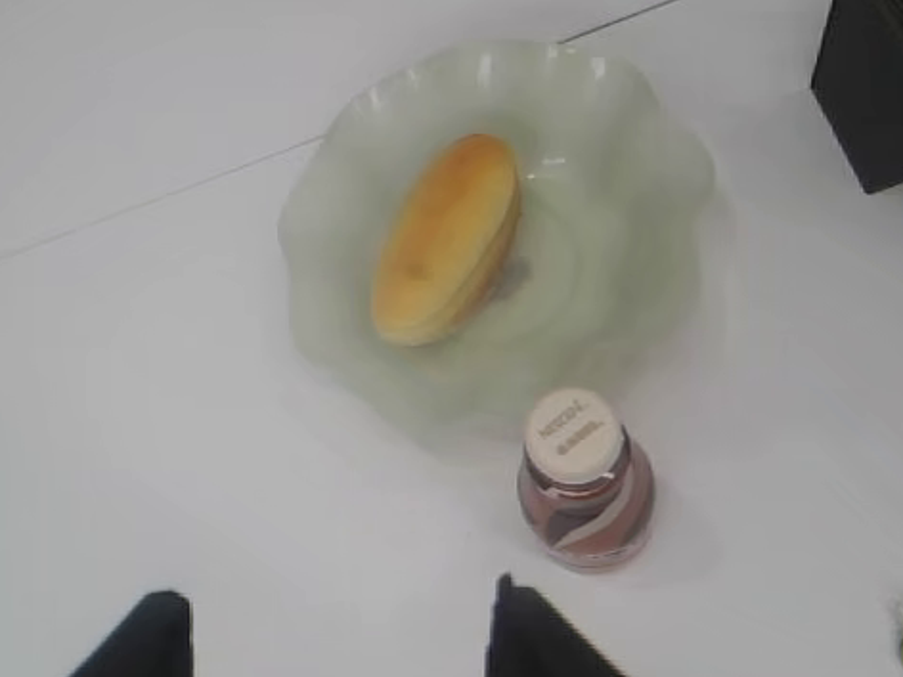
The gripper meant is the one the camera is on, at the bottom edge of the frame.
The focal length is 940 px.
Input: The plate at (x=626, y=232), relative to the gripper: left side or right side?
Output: right
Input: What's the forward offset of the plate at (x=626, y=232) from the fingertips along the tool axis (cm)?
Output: 39.7
